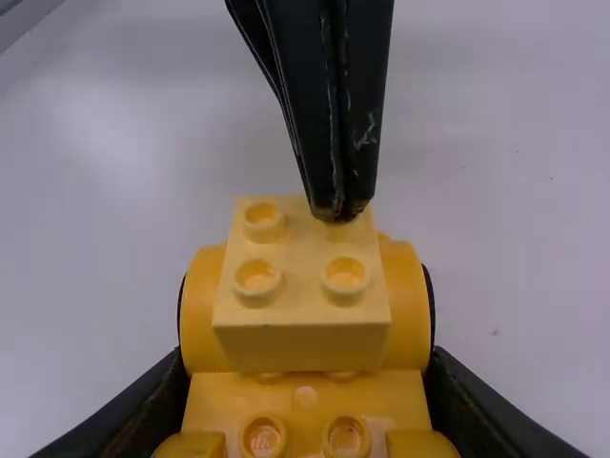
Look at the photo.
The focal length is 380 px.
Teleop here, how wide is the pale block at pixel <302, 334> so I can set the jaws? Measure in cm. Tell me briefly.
It measures about 3.1 cm.
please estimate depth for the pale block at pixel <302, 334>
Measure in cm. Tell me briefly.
About 6.8 cm from the camera.
